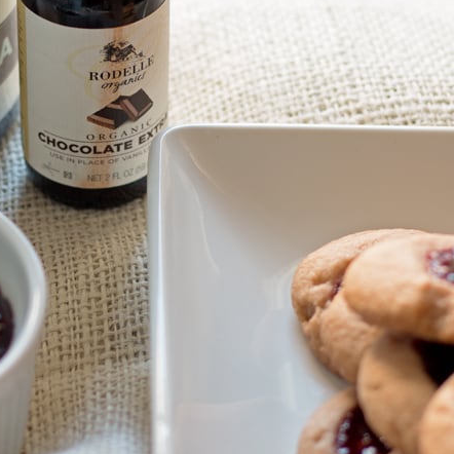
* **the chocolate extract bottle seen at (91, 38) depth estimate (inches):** 21.3
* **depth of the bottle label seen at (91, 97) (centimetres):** 55.3
